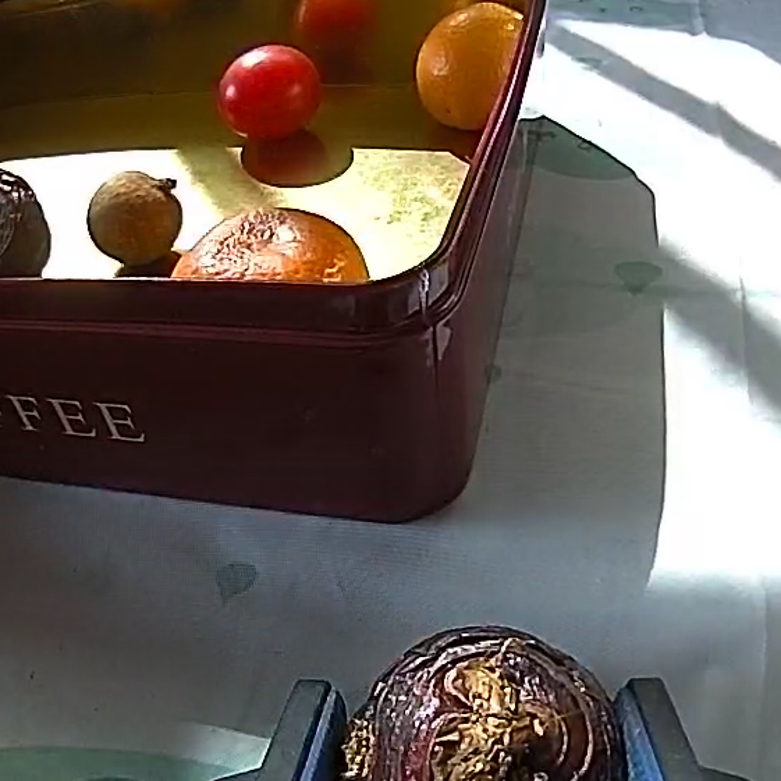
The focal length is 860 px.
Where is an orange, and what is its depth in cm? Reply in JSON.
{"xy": [468, 49], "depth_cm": 22.2}
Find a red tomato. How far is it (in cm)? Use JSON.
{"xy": [267, 92], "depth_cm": 22.7}
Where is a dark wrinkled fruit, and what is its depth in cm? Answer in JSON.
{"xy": [483, 746], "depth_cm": 10.0}
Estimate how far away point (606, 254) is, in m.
0.204
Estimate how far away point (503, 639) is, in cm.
11.2
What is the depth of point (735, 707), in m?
0.129
